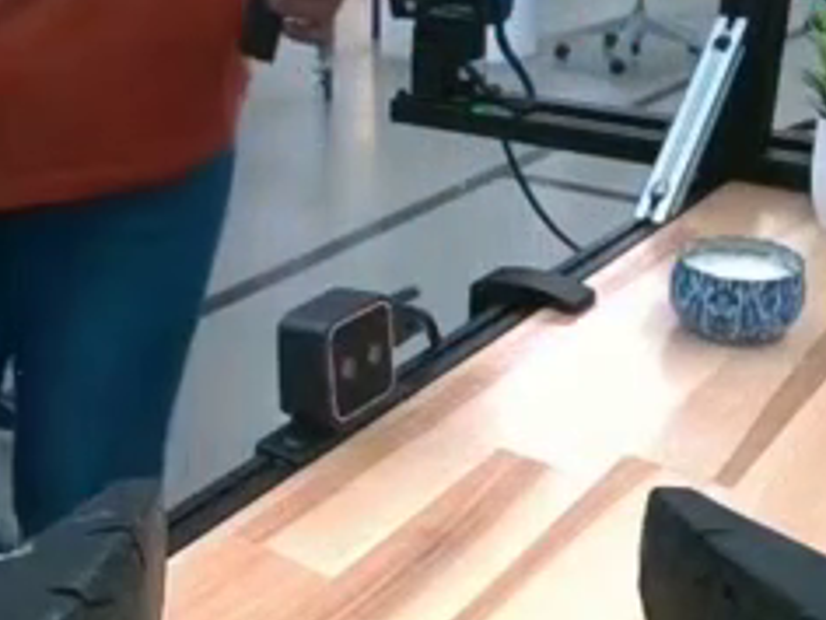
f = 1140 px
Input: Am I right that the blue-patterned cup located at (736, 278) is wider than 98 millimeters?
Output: No.
